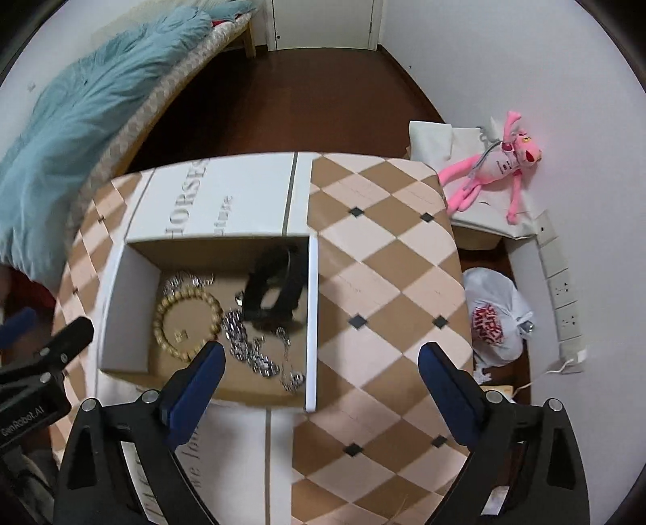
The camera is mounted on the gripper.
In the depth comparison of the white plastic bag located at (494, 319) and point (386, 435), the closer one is point (386, 435).
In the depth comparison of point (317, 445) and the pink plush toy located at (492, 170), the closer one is point (317, 445).
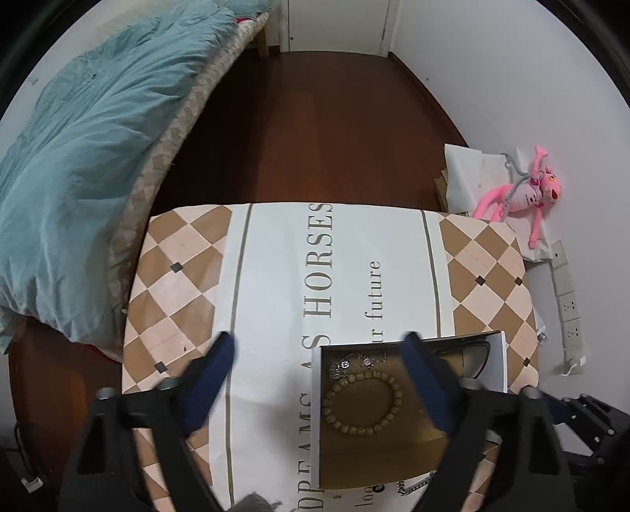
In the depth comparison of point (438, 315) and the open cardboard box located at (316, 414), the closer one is the open cardboard box located at (316, 414).
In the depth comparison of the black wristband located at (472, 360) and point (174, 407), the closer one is point (174, 407).
